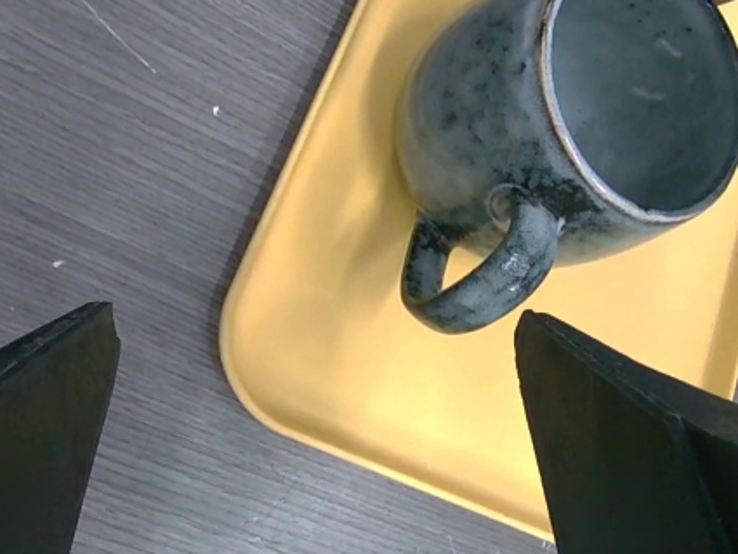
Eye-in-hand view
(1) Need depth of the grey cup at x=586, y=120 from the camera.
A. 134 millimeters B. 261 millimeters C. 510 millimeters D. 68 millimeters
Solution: B. 261 millimeters
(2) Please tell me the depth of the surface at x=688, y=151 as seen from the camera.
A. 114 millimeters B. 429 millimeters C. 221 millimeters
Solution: C. 221 millimeters
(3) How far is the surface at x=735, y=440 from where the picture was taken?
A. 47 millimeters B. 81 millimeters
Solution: B. 81 millimeters
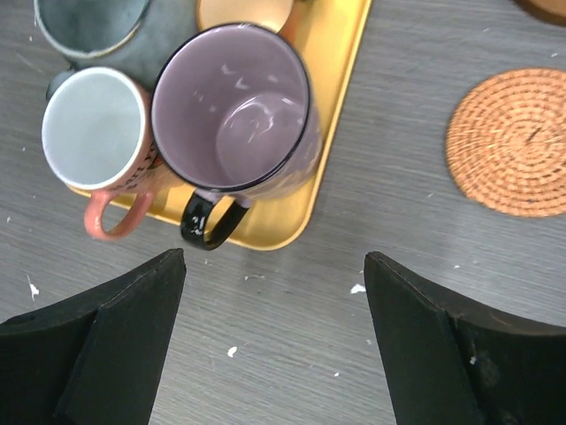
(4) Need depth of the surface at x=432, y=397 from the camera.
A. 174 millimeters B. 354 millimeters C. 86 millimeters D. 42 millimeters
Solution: C. 86 millimeters
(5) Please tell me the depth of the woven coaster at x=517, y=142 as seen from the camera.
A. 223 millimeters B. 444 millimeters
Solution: A. 223 millimeters
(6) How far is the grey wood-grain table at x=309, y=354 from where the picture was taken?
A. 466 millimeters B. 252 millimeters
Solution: B. 252 millimeters
